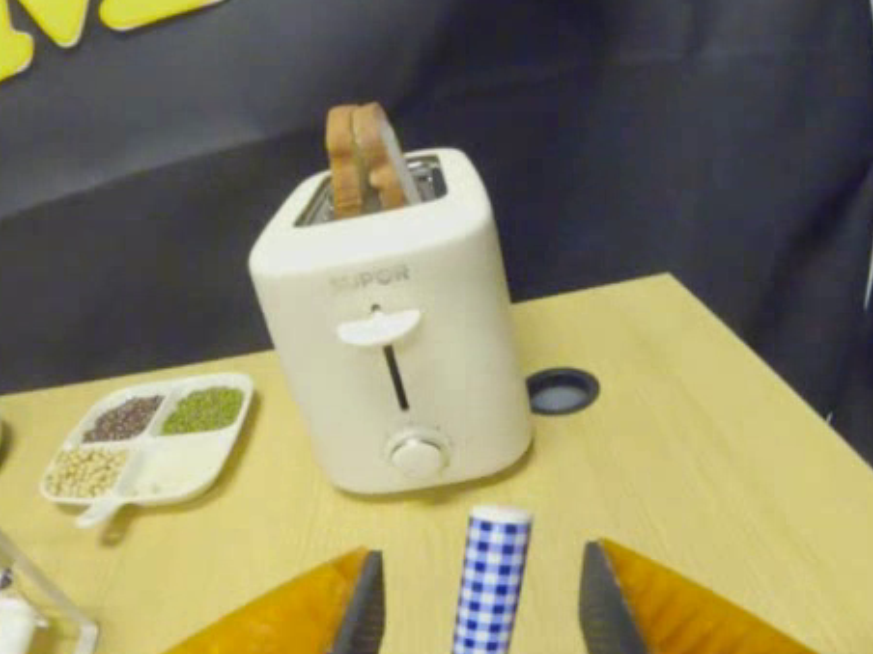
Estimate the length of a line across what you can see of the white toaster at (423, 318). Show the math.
Physical size ~ 11.2 cm
Edge pixels: (276, 348), (509, 302)
Size in pixels = sqrt((509 - 276)**2 + (348 - 302)**2) = 237 px
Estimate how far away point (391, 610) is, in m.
0.258
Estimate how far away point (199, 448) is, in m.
0.385
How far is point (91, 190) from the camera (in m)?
0.525
